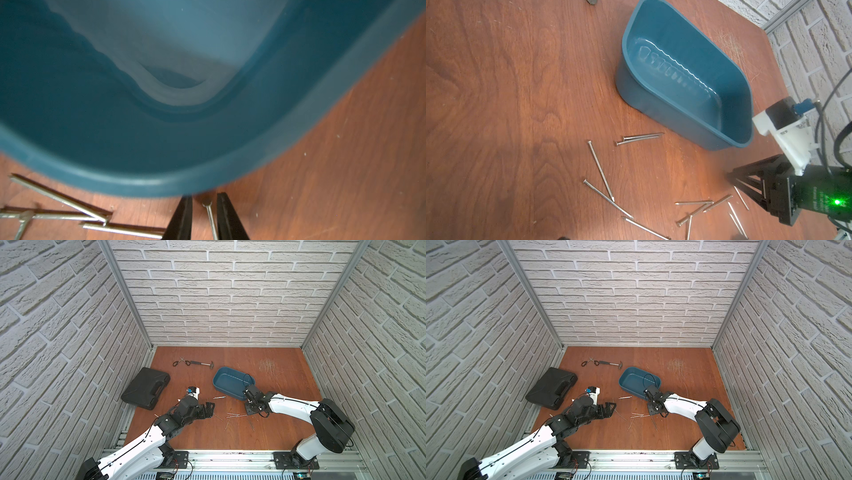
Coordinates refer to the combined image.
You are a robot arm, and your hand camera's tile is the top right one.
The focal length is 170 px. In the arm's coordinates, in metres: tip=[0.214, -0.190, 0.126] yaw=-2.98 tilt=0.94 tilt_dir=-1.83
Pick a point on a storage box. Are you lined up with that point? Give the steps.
Storage box: pixel (650, 101)
Going straight down, the gripper lands at: (602, 225)
Error right in the image ≈ 0.037 m
Error up in the image ≈ 0.141 m
Image right, in the arm's axes = (cos(yaw), sin(yaw)) = (cos(-2.98), sin(-2.98)) = (-0.987, -0.161)
Image up, in the arm's axes = (-sin(yaw), cos(yaw)) = (0.161, -0.987)
Move = error right * image right + error up * image up = 0.037 * (-0.987, -0.161) + 0.141 * (0.161, -0.987) = (-0.014, -0.145) m
New position = tip + move = (0.214, -0.190) + (-0.014, -0.145) = (0.200, -0.335) m
Distance to move = sqrt((-0.014)^2 + (-0.145)^2) = 0.146 m
Lined up (within 0.02 m)? 0.146 >= 0.02, so no
